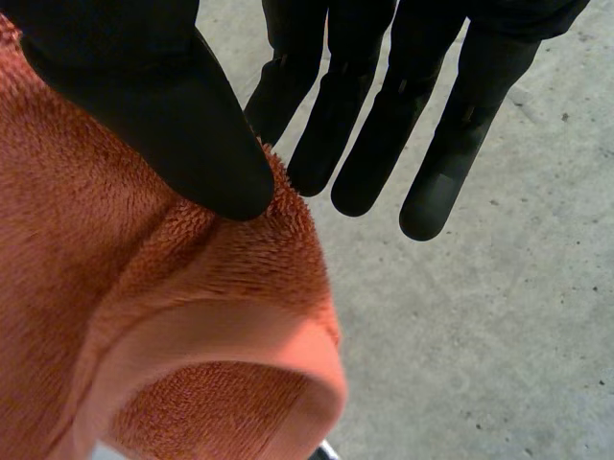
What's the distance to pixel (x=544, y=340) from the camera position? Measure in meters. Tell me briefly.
From the viewpoint of this photo, pixel (x=544, y=340) is 0.537 meters away.
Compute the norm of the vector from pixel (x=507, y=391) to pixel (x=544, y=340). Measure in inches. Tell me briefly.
The distance of pixel (x=507, y=391) from pixel (x=544, y=340) is about 3.7 inches.
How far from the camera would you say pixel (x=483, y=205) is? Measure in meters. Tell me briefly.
The z-distance from the camera to pixel (x=483, y=205) is 0.549 meters.
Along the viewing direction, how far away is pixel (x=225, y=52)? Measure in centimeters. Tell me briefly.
The camera sees pixel (x=225, y=52) at a depth of 63.8 centimeters.
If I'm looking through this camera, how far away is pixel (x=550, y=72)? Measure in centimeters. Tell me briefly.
The distance between the lens and pixel (x=550, y=72) is 51.7 centimeters.
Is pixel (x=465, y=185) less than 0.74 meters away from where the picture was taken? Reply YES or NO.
YES
